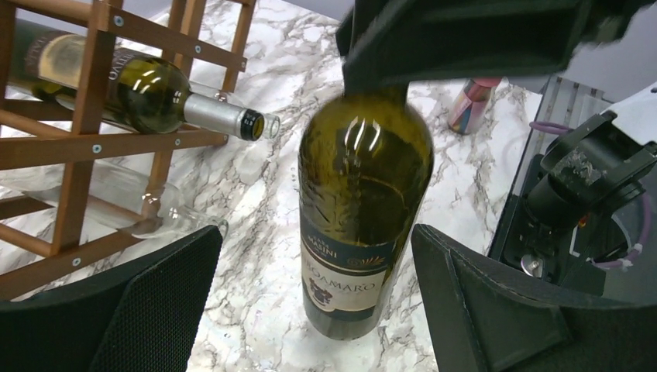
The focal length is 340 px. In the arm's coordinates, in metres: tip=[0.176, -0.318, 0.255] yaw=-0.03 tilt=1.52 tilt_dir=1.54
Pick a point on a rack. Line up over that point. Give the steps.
Rack: at (73, 147)
Going straight down, the gripper lands at: (312, 331)
Offset right in the picture ~ -0.190 m
Offset up in the picture ~ 0.109 m
Picture right, in the arm's axes = (cos(yaw), sin(yaw)) = (cos(-0.03), sin(-0.03)) = (1.000, -0.030)
Picture up, in the arm's axes = (-sin(yaw), cos(yaw)) = (0.030, 1.000)
Move = offset right * picture right + offset up * picture up = -0.190 * (1.000, -0.030) + 0.109 * (0.030, 1.000) = (-0.187, 0.115) m
New position = tip + move = (0.176, -0.318) + (-0.187, 0.115) = (-0.011, -0.203) m
Length of the move = sqrt((-0.187)**2 + 0.115**2) = 0.220 m
Already lined up (within 0.02 m)? 0.220 >= 0.02, so no
